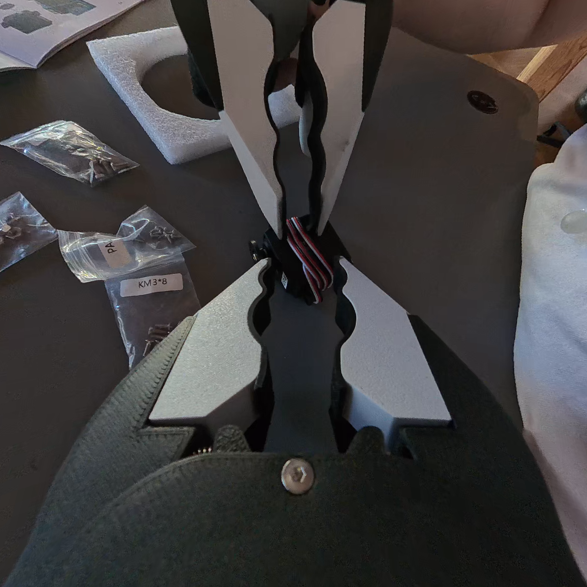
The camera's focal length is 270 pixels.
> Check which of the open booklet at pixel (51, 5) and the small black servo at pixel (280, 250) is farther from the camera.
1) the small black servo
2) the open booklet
2)
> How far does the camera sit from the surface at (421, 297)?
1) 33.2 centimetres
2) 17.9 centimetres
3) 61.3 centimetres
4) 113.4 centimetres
2)
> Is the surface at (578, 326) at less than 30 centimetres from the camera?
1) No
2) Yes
2)
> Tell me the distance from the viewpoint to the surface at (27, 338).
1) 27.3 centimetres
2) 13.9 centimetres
2)
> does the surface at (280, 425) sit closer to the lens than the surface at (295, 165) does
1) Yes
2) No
1)
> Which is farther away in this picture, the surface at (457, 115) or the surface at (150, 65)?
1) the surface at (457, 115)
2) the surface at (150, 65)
1)
